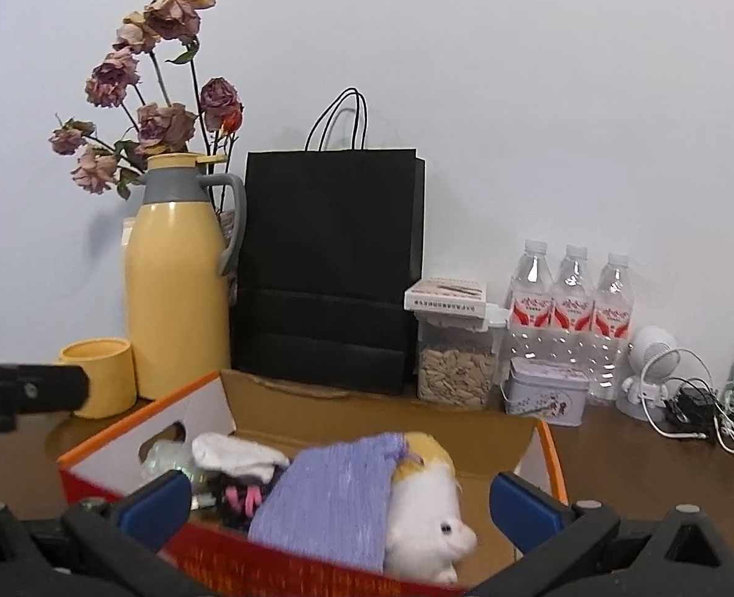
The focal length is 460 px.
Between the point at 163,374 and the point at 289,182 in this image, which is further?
the point at 289,182

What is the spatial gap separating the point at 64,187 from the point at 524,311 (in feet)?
3.163

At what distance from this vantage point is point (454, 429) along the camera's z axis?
40.1cm

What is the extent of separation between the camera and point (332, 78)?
679 mm

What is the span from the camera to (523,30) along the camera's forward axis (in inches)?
23.36

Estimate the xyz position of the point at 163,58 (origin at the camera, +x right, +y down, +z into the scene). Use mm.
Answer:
(-377, -481, 737)

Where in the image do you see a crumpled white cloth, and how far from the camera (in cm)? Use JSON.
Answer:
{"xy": [231, 454], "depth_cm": 30.7}

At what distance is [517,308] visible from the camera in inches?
24.26

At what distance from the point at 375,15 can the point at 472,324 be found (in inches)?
20.31

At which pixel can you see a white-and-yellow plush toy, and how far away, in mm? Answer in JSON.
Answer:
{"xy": [427, 526], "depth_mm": 253}

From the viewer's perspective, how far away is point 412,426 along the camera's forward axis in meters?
0.411

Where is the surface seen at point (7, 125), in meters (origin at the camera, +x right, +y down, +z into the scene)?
(-0.933, -0.512, 0.880)

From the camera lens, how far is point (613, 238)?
24.10 inches

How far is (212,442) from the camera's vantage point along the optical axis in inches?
12.71

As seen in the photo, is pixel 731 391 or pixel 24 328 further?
pixel 24 328

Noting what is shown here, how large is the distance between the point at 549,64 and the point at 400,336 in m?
0.474

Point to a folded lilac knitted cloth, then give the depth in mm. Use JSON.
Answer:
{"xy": [334, 501], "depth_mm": 281}

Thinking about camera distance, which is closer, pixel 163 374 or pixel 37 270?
pixel 163 374

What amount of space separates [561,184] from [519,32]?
0.816 feet

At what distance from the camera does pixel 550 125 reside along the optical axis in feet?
2.004
